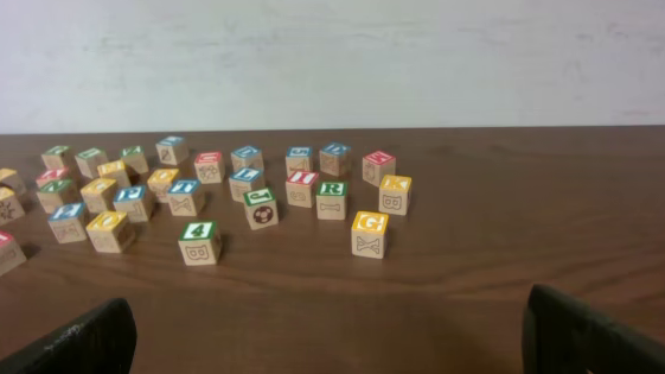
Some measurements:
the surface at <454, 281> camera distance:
12.9 in
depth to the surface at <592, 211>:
15.9 in
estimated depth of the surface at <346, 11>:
21.1 in
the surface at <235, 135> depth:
24.4 in
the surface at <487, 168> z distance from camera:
19.3 in
